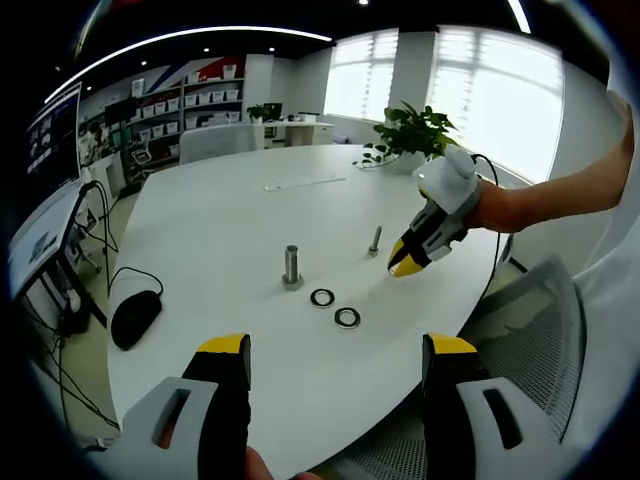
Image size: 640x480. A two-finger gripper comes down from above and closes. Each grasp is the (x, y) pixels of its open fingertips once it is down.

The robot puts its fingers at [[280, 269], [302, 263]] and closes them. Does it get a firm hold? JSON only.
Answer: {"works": true}

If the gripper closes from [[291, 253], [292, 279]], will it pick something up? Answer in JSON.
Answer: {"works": true}

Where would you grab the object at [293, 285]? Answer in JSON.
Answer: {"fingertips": [[278, 270], [304, 261]]}

